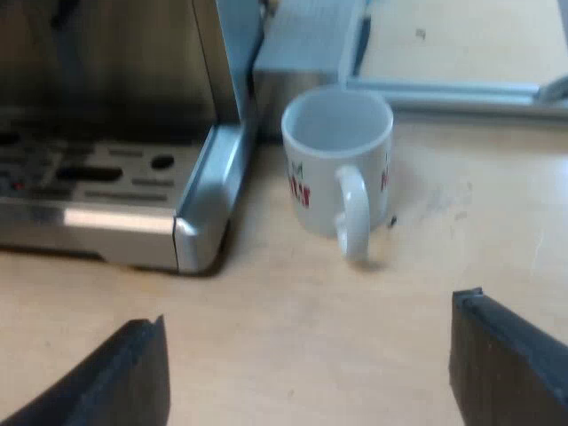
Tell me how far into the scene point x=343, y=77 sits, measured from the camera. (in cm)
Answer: 50.9 centimeters
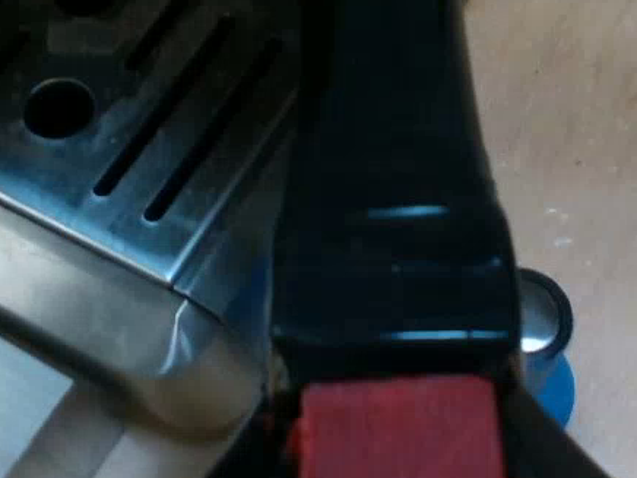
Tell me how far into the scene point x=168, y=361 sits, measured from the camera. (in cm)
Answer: 22.2 centimeters
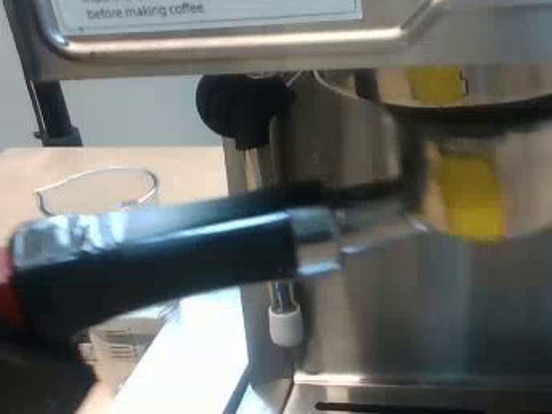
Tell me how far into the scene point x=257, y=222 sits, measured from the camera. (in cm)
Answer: 26.4 centimeters
